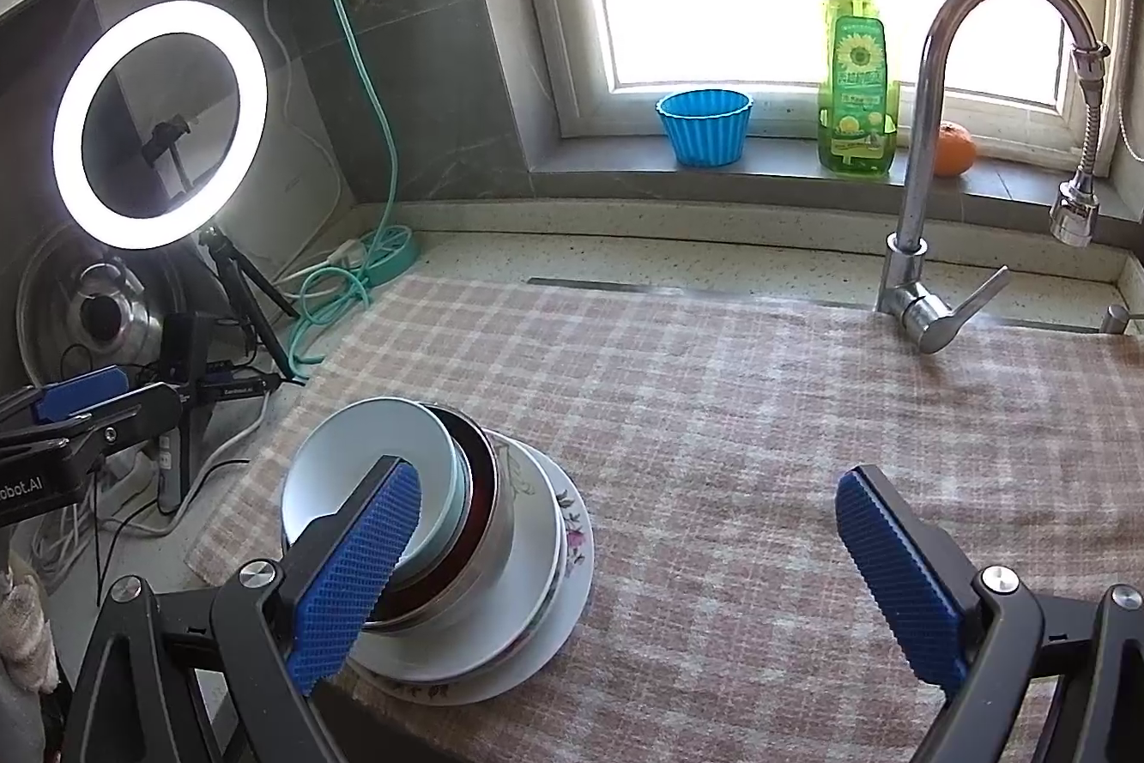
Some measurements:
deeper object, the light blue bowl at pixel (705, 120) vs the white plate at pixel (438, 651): the light blue bowl
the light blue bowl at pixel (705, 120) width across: 9 cm
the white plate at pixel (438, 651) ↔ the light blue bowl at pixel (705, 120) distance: 54 cm
